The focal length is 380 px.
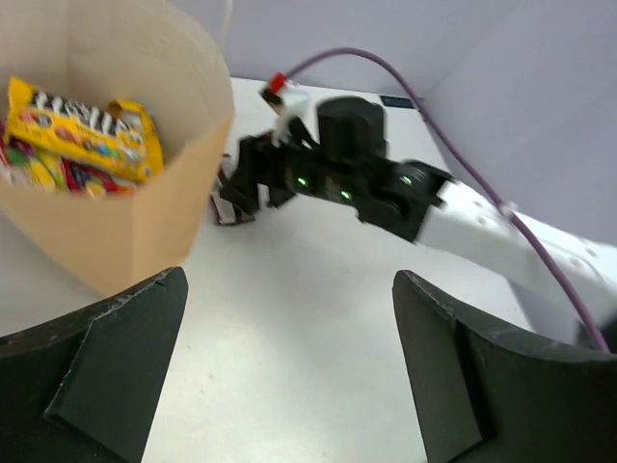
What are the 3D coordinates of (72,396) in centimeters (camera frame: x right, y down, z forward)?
(-4.8, 3.4, 7.9)

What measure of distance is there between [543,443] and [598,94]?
32.96 inches

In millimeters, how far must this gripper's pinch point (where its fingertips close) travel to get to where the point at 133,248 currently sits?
199

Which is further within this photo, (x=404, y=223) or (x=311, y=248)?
(x=311, y=248)

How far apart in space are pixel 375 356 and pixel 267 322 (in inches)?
7.10

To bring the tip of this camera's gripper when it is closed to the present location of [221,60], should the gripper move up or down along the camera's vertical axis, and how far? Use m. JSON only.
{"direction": "up", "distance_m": 0.166}

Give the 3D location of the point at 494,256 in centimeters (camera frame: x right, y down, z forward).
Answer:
(18.8, 2.0, 36.7)

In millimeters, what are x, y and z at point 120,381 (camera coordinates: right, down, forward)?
(-47, 39, 99)

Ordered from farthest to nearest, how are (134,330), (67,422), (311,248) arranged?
(311,248) > (134,330) > (67,422)

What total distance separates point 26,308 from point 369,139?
40.8 centimetres

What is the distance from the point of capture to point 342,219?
0.667m

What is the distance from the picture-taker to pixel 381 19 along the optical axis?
0.692m

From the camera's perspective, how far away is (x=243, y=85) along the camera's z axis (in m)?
0.703

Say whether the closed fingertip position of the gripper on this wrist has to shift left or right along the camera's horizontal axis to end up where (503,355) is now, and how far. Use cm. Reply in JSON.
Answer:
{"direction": "right", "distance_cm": 4.2}

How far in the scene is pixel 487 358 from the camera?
0.074m

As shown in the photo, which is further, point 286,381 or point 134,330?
point 286,381

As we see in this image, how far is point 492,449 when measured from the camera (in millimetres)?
76

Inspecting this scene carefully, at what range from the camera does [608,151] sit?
670 mm

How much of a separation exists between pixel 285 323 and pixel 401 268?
257 mm

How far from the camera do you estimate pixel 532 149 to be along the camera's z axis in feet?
2.539

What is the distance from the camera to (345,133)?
38.5 centimetres

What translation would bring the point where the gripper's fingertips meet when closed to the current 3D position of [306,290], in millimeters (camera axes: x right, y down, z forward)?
(13, 67, 423)

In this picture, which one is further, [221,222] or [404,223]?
[221,222]

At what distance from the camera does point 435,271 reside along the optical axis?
714mm

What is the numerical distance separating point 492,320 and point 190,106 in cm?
33.5

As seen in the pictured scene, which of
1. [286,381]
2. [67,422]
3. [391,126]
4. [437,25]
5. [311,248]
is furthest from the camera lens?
[391,126]

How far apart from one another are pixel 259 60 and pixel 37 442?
0.718m
